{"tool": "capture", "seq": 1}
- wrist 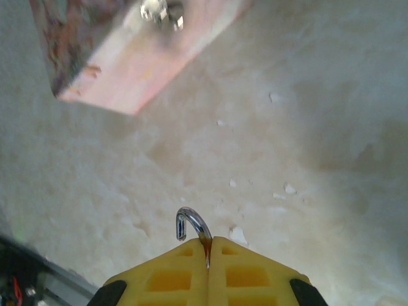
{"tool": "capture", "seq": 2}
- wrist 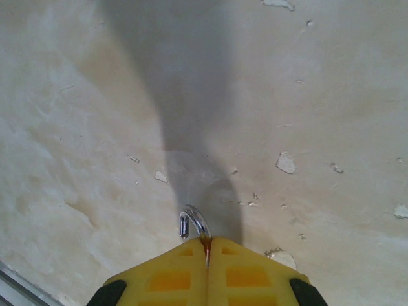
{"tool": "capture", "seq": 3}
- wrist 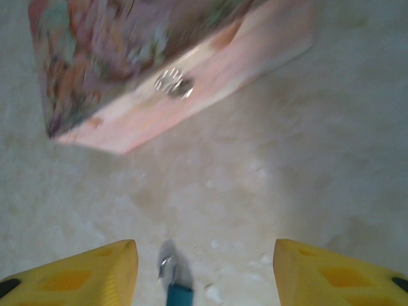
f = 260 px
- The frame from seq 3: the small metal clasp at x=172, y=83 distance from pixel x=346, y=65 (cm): 14.7
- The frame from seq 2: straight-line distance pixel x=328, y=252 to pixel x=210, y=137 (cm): 6.0
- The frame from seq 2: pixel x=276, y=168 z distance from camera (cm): 9.2
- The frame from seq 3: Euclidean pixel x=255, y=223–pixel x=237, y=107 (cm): 11.0
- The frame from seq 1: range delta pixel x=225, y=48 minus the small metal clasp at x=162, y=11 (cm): 4.5
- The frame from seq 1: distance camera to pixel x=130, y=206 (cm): 28.1
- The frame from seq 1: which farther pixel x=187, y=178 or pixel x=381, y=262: pixel x=187, y=178
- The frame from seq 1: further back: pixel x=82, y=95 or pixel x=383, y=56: pixel x=82, y=95
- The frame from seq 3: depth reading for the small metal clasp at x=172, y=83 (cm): 19.7
